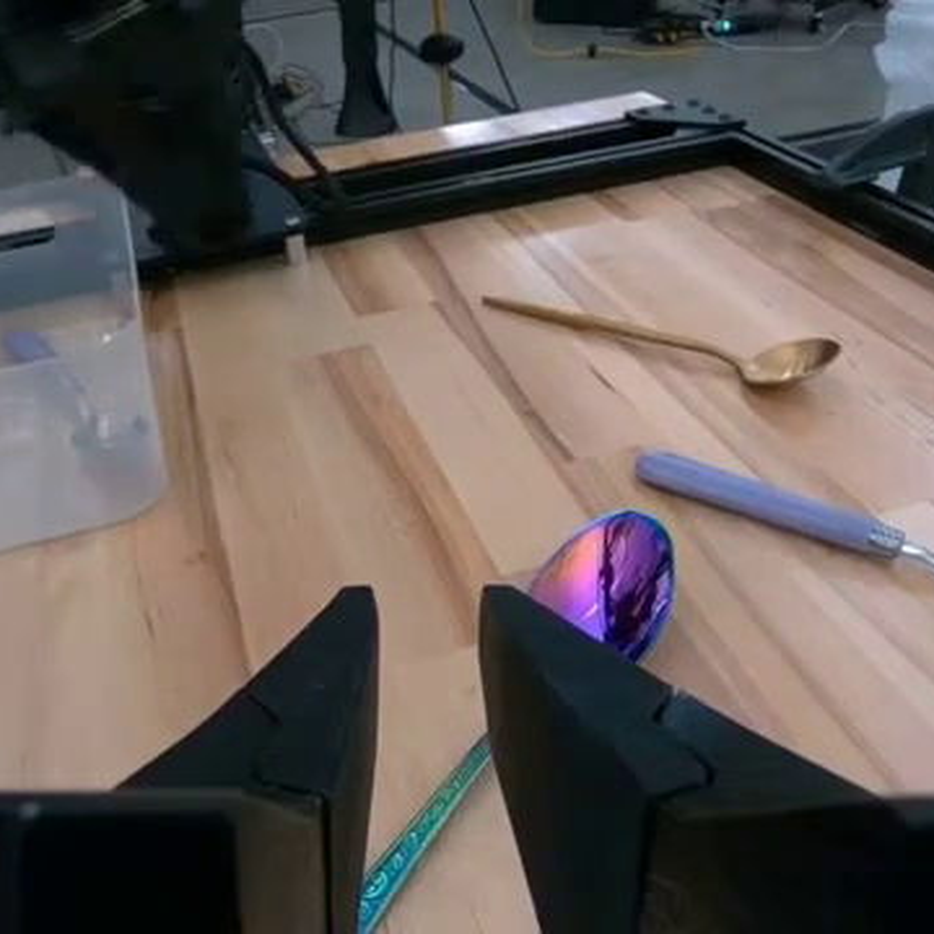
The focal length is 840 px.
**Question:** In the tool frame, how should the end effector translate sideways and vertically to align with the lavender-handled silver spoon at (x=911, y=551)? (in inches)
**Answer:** 7.2 in to the right and 2.9 in down

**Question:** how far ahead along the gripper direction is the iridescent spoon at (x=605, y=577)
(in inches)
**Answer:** Roughly 5.3 in

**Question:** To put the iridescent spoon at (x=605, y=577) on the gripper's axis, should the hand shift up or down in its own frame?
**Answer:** Down

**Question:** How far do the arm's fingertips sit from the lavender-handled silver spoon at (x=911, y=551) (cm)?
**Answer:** Roughly 26.0 cm

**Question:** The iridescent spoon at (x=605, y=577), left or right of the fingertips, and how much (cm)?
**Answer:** 6.4 cm to the right

